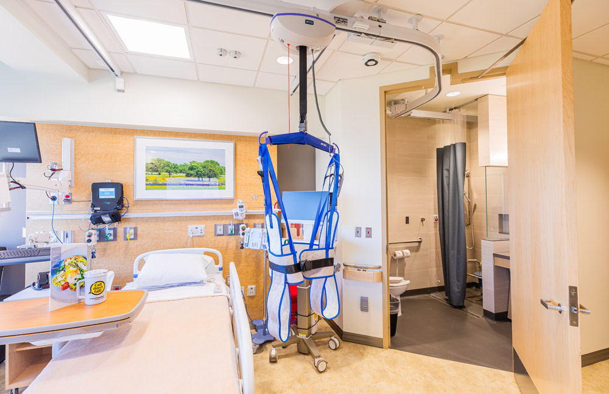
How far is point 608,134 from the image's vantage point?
7.59ft

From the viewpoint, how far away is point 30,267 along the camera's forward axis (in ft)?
7.72

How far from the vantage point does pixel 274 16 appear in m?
1.39

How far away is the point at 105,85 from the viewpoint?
96.8 inches

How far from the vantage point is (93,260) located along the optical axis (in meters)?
2.50

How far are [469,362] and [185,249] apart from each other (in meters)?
2.74

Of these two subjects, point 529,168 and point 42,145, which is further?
point 42,145

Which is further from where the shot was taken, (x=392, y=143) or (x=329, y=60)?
(x=392, y=143)

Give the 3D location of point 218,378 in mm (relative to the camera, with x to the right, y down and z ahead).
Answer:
(-358, 758, 1124)

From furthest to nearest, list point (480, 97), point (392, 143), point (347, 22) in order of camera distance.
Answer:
point (392, 143), point (480, 97), point (347, 22)

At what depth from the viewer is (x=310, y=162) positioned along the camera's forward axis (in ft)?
11.0

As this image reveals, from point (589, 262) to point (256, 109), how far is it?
331 cm

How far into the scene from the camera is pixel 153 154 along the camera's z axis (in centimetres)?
266

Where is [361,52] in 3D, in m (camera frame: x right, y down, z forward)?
(0.46, -1.17, 2.17)

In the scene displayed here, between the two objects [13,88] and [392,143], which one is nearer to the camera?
[13,88]

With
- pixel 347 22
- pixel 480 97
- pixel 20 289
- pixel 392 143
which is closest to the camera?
pixel 347 22

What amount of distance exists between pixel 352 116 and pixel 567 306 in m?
2.09

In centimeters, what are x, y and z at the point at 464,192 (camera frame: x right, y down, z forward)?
(213, -6, 357)

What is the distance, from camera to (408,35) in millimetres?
1713

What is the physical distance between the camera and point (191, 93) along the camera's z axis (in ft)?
8.84

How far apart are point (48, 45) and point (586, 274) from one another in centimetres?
443

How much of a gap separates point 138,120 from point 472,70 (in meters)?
3.05

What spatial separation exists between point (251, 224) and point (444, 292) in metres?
3.00
